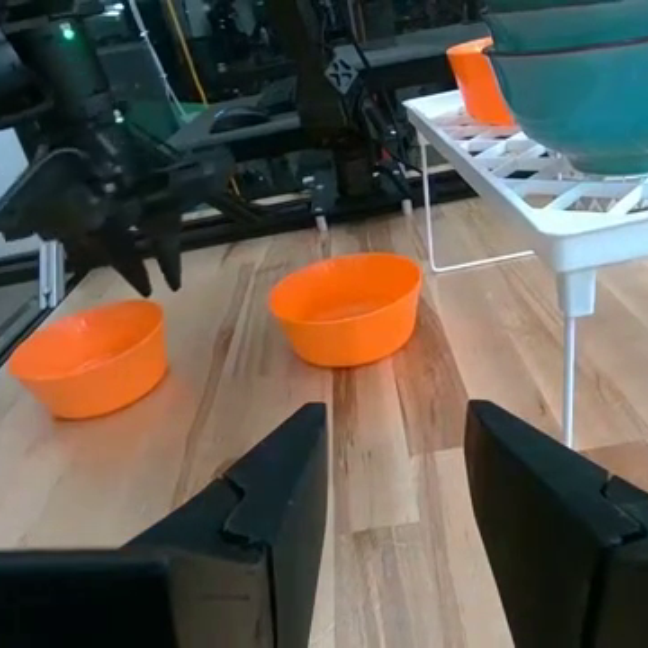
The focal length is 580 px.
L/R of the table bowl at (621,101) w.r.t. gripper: right
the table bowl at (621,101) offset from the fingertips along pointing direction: 12cm
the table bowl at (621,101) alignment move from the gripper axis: right by 9cm, up by 6cm
